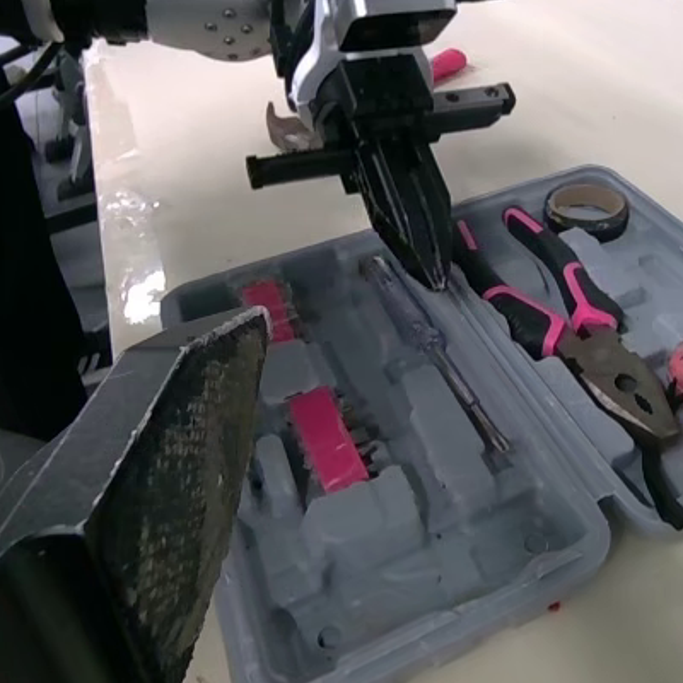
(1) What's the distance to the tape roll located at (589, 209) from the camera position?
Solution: The tape roll located at (589, 209) is at a depth of 34.8 centimetres.
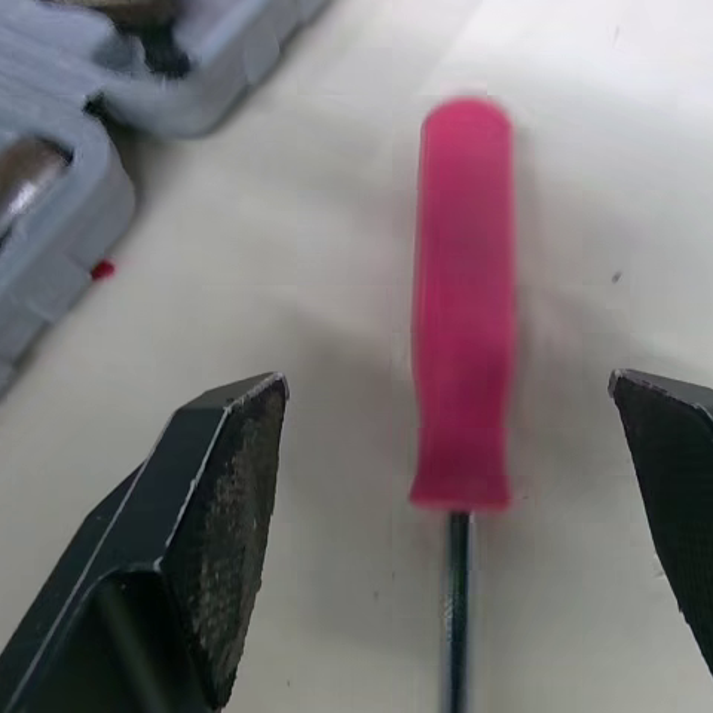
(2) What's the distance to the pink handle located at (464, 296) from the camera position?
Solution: The pink handle located at (464, 296) is at a depth of 10.6 centimetres.
